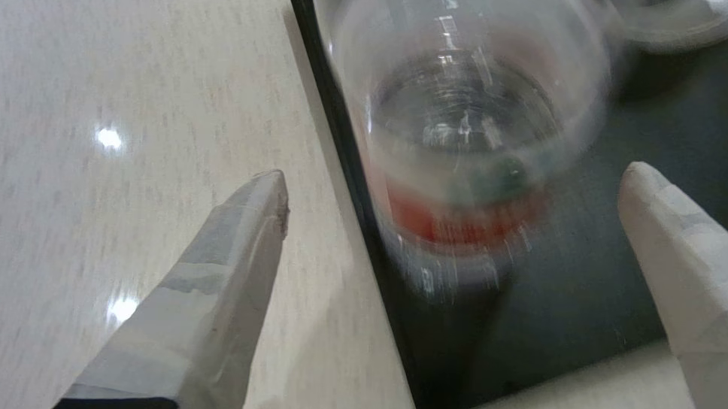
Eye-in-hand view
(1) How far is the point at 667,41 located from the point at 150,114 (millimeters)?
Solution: 308 mm
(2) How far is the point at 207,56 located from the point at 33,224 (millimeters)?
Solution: 139 mm
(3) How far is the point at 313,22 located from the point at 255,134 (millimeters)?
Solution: 81 mm
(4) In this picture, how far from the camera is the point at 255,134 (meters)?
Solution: 0.292 m
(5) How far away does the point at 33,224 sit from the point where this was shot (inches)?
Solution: 11.4 in
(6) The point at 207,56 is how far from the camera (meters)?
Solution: 0.323 m
